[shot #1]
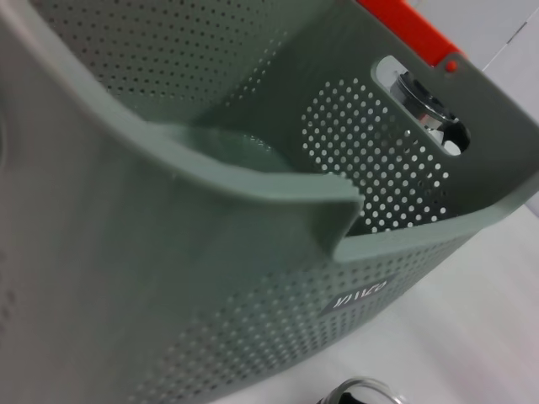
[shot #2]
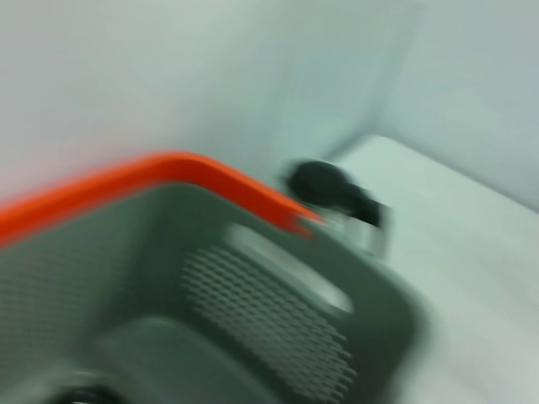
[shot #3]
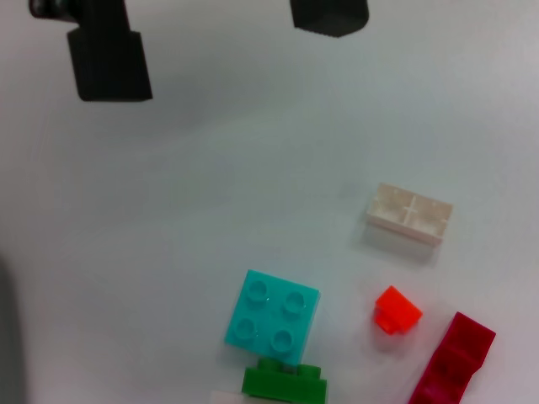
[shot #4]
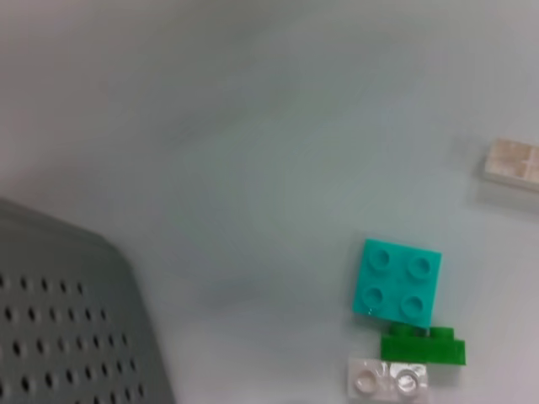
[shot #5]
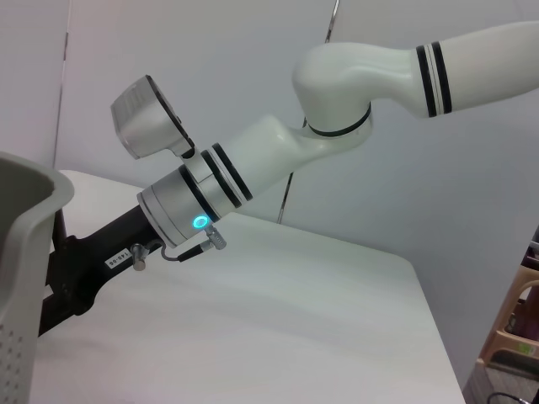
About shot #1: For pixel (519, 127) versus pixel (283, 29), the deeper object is pixel (283, 29).
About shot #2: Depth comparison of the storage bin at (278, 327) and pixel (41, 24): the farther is the storage bin at (278, 327).
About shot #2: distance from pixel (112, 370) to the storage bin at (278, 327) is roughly 15.0 cm
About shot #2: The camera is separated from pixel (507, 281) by 63.2 cm.
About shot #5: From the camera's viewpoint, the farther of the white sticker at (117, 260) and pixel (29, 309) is the white sticker at (117, 260).
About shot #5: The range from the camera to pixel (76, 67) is 79.1 cm.
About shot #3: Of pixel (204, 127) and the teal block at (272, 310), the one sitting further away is pixel (204, 127).
